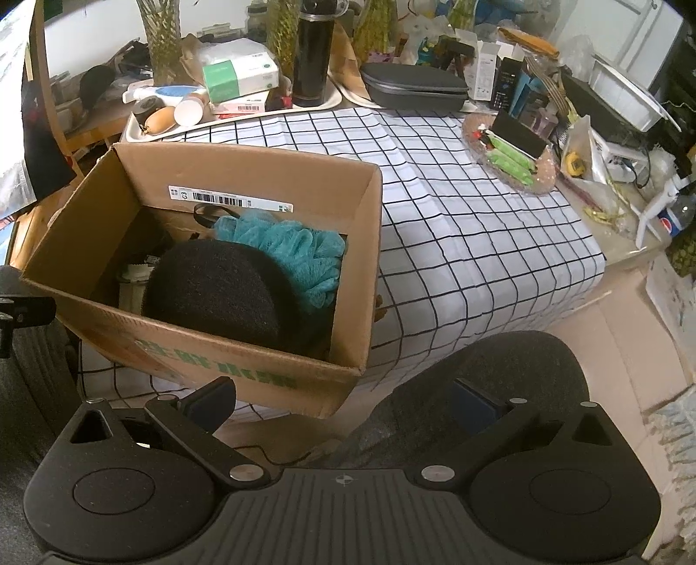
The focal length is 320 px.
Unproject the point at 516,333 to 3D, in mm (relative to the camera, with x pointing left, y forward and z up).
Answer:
(-115, 196, -20)

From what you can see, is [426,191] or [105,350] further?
[426,191]

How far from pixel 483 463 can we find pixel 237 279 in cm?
17.9

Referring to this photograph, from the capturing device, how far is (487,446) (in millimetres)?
65

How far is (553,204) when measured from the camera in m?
0.521

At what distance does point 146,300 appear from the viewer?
0.217 metres

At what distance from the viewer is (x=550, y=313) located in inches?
19.27

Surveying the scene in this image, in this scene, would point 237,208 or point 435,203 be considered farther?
point 435,203

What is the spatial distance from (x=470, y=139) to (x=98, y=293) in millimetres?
652

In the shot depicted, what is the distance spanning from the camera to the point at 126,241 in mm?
290

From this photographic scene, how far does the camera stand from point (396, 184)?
475 mm

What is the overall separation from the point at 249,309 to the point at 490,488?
0.569 ft

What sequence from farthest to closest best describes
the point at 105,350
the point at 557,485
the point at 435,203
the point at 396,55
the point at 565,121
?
1. the point at 396,55
2. the point at 565,121
3. the point at 435,203
4. the point at 105,350
5. the point at 557,485

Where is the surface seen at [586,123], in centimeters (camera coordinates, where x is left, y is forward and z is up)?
(-49.4, 45.1, 36.8)

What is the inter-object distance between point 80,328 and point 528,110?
0.864 meters

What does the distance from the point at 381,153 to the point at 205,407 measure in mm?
511

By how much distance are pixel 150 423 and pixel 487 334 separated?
434 millimetres

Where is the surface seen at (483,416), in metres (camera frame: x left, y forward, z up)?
(-0.046, 0.097, -0.038)

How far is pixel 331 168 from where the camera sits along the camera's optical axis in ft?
0.809

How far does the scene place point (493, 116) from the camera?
60.6 cm

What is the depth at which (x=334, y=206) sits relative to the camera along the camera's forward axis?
0.278 metres

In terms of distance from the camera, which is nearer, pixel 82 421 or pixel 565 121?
pixel 82 421

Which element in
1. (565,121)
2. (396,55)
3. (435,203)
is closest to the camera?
(435,203)
